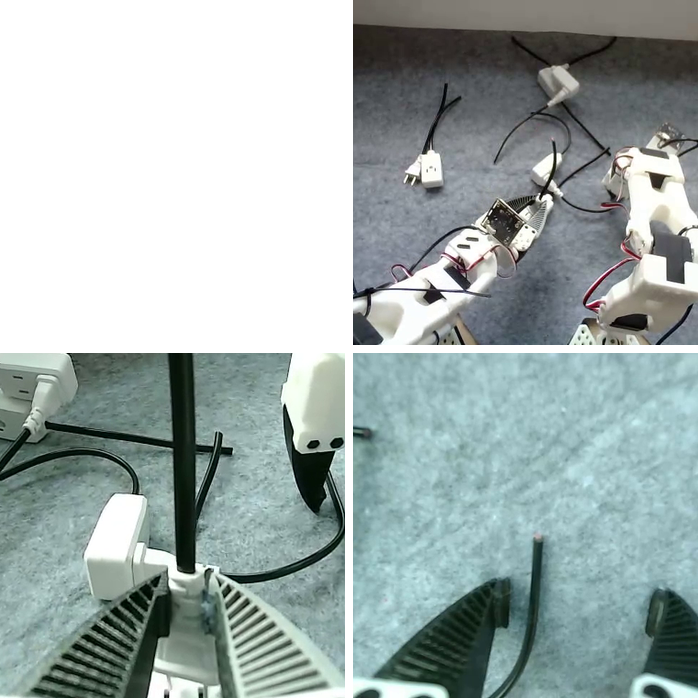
greater camera distance (the plug at <182, 669>, the surface at <63, 461>): The surface at <63, 461>
the surface at <157, 544> z distance from camera: 22.0 centimetres
straight-line distance the surface at <34, 544> to the plug at <182, 669>: 13.2 centimetres
lens-to-surface at <34, 544> distance: 22.9 centimetres
the surface at <0, 475> range from camera: 26.1 centimetres
